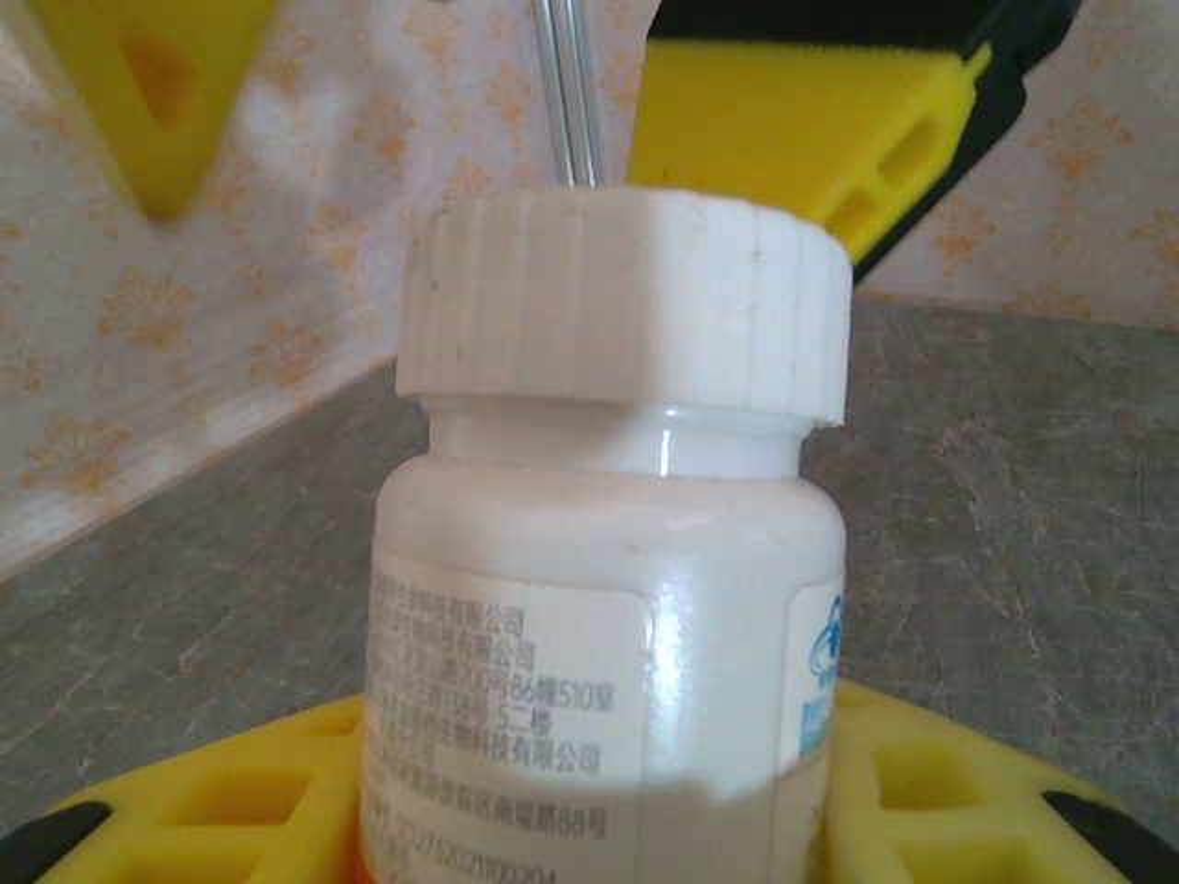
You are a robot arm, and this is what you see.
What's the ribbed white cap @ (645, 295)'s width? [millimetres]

approx. 15 mm

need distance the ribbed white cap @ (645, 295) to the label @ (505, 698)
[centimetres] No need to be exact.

approx. 3 cm

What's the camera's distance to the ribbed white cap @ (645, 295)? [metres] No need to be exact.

approx. 0.05 m

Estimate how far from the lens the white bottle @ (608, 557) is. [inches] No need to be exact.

approx. 2 in

